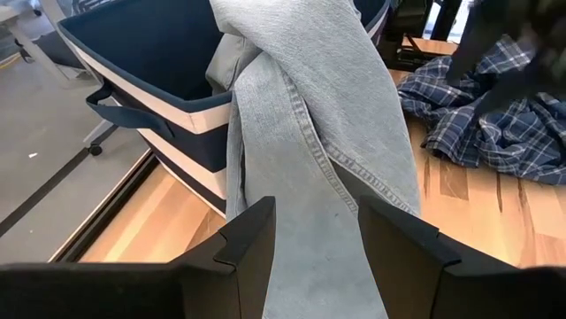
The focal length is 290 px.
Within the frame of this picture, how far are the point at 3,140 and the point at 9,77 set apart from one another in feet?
3.08

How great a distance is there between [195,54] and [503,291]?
541 mm

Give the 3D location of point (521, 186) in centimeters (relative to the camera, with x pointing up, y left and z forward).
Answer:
(-4.3, -41.6, 50.0)

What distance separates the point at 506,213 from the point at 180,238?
53.7 cm

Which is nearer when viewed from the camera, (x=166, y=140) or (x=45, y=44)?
(x=166, y=140)

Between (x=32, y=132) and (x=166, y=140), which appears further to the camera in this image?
(x=32, y=132)

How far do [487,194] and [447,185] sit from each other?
0.07 m

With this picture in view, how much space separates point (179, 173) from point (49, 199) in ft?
5.64

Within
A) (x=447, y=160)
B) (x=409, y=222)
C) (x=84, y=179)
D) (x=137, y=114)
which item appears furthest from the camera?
(x=84, y=179)

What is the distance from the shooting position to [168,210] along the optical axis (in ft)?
1.61

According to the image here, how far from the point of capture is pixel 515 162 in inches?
18.72

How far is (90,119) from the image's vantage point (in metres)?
2.12

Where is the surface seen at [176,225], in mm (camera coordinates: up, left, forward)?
(-105, 181, 474)

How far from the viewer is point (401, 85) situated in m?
0.62

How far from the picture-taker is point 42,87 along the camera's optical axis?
2.44 metres

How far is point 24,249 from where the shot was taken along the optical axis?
58.05 inches

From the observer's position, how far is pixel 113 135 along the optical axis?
200.3 cm

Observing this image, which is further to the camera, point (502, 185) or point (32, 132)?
point (32, 132)

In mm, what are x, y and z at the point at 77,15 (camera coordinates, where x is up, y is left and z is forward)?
(177, 253, 344)

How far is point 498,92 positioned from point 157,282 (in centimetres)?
40.6

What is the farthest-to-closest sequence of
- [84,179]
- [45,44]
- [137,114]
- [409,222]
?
[84,179] → [45,44] → [137,114] → [409,222]

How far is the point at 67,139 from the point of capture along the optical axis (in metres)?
1.99

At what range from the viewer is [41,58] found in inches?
47.82
